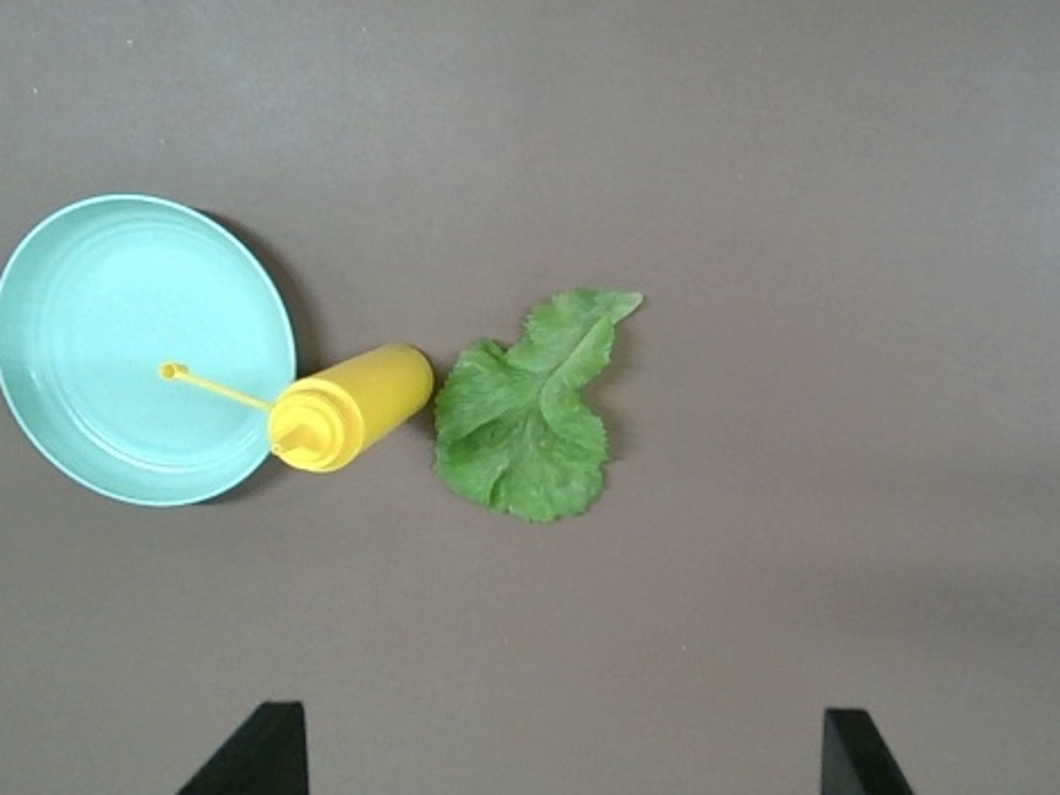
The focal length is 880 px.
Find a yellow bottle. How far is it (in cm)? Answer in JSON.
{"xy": [349, 406], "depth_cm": 43.0}
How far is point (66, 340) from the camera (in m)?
0.568
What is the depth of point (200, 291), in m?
0.557
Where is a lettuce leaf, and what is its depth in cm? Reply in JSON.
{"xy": [528, 406], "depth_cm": 55.2}
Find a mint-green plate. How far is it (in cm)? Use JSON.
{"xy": [130, 352], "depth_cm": 56.9}
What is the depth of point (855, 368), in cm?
54.7
